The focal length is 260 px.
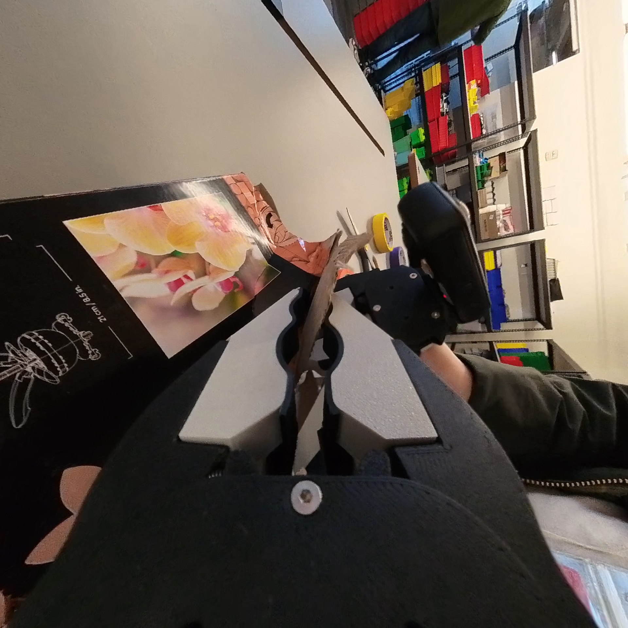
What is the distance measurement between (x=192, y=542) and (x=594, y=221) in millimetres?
5405

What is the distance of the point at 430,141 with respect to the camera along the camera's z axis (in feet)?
12.115

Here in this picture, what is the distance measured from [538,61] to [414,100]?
157.8 cm

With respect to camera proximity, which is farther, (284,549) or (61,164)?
(61,164)

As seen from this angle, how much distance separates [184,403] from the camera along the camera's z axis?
7.3 centimetres

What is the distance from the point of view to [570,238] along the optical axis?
3745mm

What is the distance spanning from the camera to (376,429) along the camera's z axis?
0.065m

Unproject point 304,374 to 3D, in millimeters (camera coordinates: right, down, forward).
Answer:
(-9, 56, 246)

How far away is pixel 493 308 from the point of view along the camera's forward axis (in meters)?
3.931

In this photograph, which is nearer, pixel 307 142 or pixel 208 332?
pixel 208 332

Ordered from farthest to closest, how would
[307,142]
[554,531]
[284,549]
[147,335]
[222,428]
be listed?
[307,142], [554,531], [147,335], [222,428], [284,549]

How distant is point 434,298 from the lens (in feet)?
0.658

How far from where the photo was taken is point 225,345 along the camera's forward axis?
0.308 ft

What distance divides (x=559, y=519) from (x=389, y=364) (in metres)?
0.290

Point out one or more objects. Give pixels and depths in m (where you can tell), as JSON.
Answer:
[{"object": "purple roll", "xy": [397, 256]}, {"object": "yellow roll", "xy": [382, 233], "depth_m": 0.641}, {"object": "dark sleeve", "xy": [543, 414], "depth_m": 0.262}, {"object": "black carton", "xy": [85, 305], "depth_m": 0.102}]

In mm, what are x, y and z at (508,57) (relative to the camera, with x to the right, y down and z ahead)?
(2720, -3588, 3680)

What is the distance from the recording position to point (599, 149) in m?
3.453

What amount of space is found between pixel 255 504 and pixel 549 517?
32.3cm
